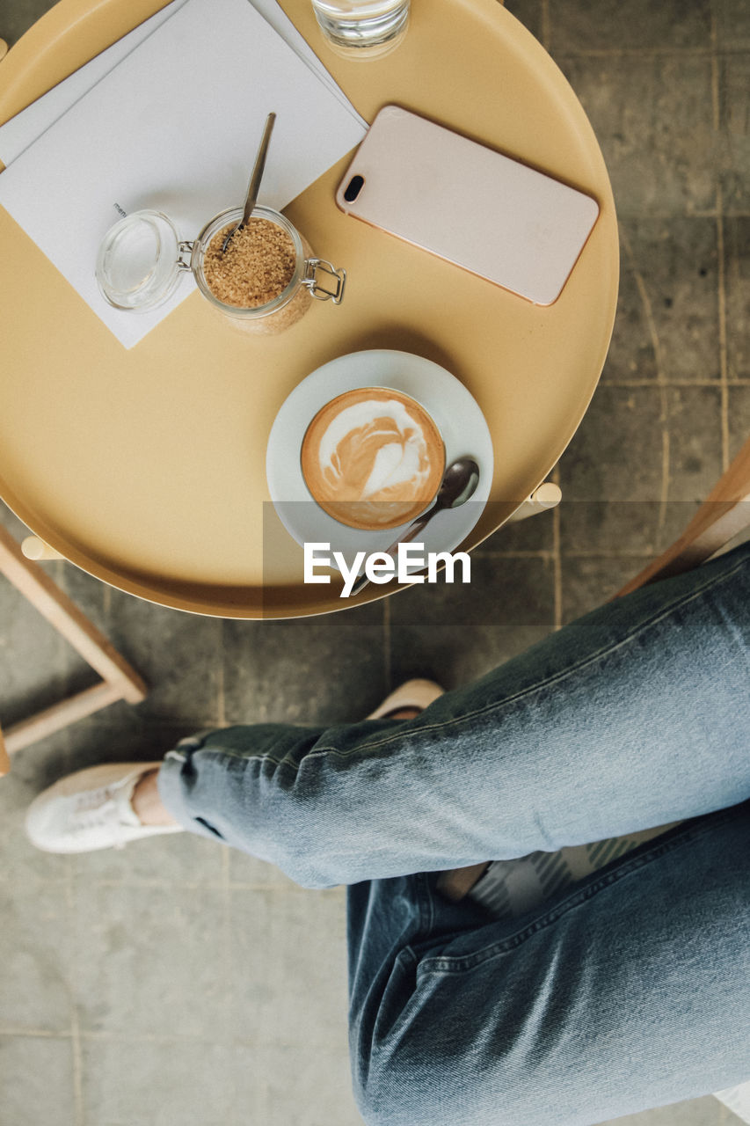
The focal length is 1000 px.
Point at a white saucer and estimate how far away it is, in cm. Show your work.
Position in the image: (401, 378)
Endpoints: (268, 479), (482, 417)
Span in the image = sqrt((482 - 268)**2 + (479 - 417)**2) = 223 px
Real span ~ 14.6 cm
Distance from the camera = focal length * real span / span in the image = 1000 * 14.6 / 223 = 65.5 cm
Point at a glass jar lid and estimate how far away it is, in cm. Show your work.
Position in the image: (140, 261)
Endpoints: (125, 309), (155, 211)
Span in the image = sqrt((155 - 125)**2 + (309 - 211)**2) = 102 px
Real span ~ 6.7 cm
Distance from the camera = focal length * real span / span in the image = 1000 * 6.7 / 102 = 65.7 cm
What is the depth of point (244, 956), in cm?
102.2
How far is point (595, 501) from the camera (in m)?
1.011
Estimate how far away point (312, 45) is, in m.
0.667
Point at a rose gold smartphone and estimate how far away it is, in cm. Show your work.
Position in the image: (469, 205)
Endpoints: (356, 153), (578, 254)
Span in the image = sqrt((578 - 356)**2 + (254 - 153)**2) = 244 px
Real span ~ 16.2 cm
Distance from the camera = focal length * real span / span in the image = 1000 * 16.2 / 244 = 66.4 cm
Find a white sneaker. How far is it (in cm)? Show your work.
Position in the image: (91, 809)
Endpoints: (26, 828), (160, 764)
Span in the image = sqrt((160 - 26)**2 + (828 - 764)**2) = 148 px
Real span ~ 14.5 cm
Distance from the camera = focal length * real span / span in the image = 1000 * 14.5 / 148 = 98.0 cm
